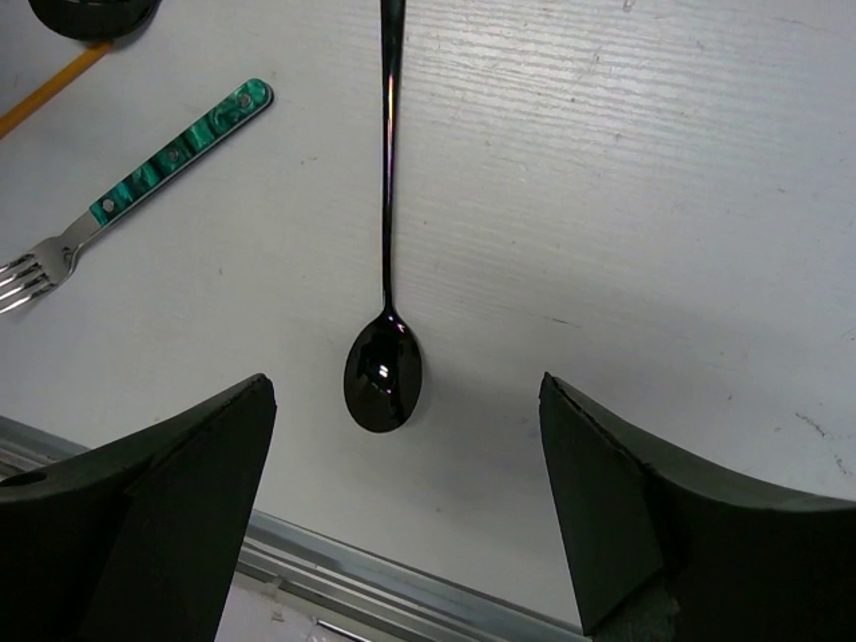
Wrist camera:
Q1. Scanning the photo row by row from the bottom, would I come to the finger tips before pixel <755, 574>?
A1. No.

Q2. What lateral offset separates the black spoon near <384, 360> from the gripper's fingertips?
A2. Close to 1.4 cm left.

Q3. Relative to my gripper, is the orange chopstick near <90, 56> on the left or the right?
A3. Easy: left.

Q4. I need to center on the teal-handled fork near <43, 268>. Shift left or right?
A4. Left, as far as I can tell.

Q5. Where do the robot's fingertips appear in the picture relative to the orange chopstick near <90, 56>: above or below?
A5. In the picture, the robot's fingertips are below the orange chopstick near <90, 56>.

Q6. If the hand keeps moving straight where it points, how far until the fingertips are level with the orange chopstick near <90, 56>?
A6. Something like 18.2 cm.

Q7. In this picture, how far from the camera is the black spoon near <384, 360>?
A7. About 23.9 cm.

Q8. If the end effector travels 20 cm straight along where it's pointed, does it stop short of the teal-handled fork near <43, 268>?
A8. no

